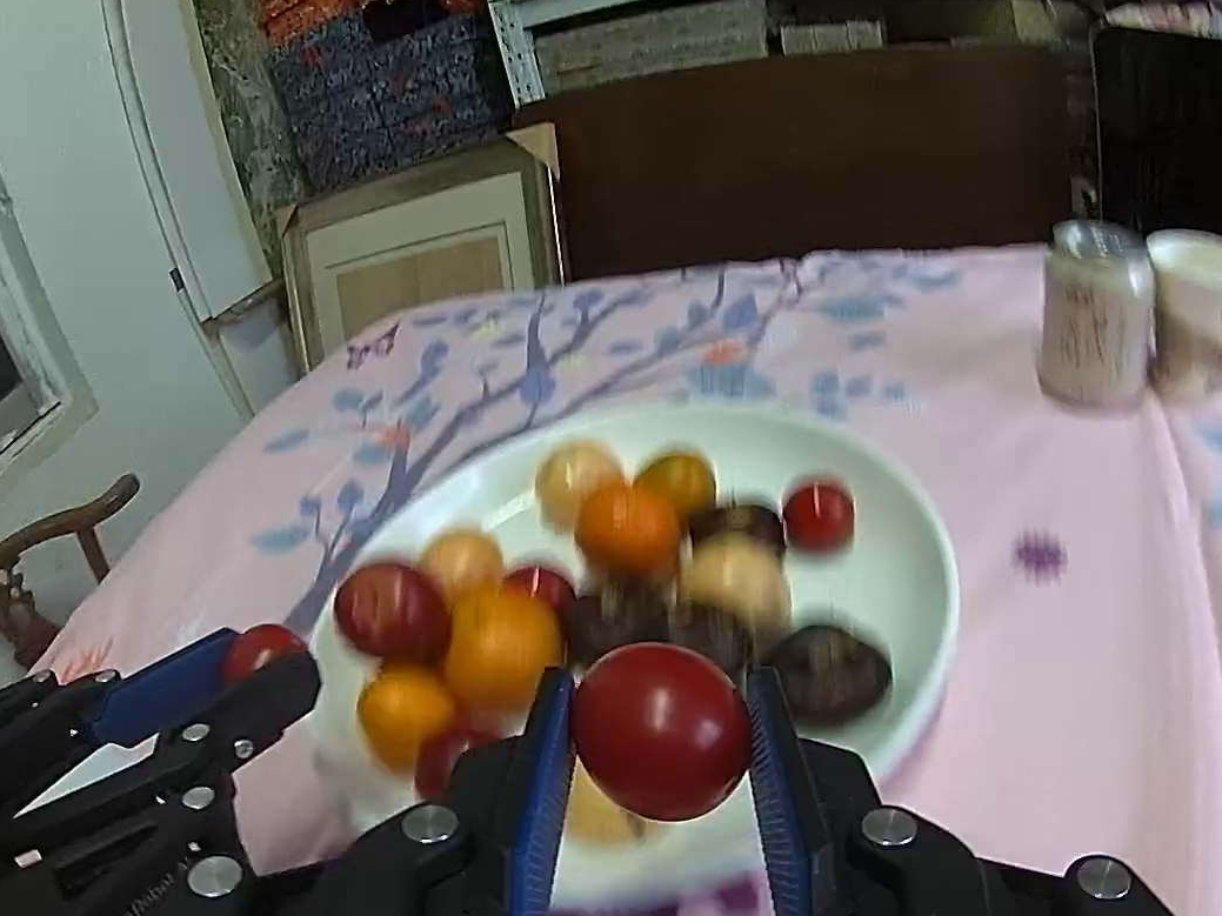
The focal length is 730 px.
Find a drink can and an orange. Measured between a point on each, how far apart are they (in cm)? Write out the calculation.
Drink can: pixel (1099, 274), depth ~ 30.7 cm
Orange: pixel (503, 635), depth ~ 24.7 cm
Gap in the image plane ~ 32.2 cm
Depth gap = 30.7 - 24.7 = 6.0 cm
Distance = sqrt(gap in the image plane**2 + depth gap**2) = sqrt(32.2**2 + 6.0**2) = 32.8 cm
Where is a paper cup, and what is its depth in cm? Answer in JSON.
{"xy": [1202, 274], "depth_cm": 28.9}
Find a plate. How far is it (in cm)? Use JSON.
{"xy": [889, 587], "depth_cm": 26.5}
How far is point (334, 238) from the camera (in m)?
1.264
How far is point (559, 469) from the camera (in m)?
0.337
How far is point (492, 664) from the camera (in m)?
0.244
